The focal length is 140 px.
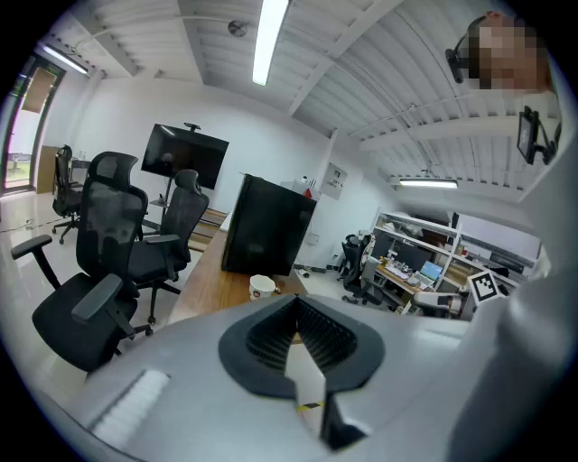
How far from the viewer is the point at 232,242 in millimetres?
612

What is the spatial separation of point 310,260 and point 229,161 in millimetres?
2319

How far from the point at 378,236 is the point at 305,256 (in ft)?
6.536

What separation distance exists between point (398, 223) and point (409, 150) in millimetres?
1954

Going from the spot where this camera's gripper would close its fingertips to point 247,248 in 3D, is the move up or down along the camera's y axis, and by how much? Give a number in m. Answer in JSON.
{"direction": "down", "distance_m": 0.042}

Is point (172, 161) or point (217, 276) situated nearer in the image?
point (217, 276)

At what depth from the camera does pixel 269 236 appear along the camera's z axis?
2.180 feet

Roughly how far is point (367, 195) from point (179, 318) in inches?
138.20

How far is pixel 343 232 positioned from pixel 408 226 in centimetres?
223.0

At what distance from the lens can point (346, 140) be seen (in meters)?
2.278

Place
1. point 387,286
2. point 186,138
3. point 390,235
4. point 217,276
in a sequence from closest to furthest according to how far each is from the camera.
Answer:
point 217,276
point 186,138
point 387,286
point 390,235

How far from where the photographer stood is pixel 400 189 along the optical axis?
3288mm

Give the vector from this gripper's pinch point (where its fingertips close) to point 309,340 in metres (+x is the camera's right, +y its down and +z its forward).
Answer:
(0.006, 0.034, -0.021)

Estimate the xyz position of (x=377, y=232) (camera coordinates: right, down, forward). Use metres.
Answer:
(2.231, 0.087, 3.210)

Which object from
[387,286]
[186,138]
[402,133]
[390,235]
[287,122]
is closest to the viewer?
[186,138]

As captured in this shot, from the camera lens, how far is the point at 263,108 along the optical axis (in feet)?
6.104

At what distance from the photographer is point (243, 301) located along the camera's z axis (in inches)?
19.26

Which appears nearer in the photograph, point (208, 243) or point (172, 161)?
point (172, 161)

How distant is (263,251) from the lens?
26.63 inches

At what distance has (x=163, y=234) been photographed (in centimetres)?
99.3

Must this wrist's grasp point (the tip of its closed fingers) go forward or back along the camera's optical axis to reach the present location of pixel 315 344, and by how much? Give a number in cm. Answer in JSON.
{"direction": "back", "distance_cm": 2.8}

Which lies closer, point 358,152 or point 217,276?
point 217,276

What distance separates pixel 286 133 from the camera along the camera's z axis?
6.867ft

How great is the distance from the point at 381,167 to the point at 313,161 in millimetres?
1925

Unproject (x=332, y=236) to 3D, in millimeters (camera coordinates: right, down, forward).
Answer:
(852, 161, 2720)

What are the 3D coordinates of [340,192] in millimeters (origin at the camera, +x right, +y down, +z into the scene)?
(940, -702, 2497)

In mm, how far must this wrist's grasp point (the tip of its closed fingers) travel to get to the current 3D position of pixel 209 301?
481
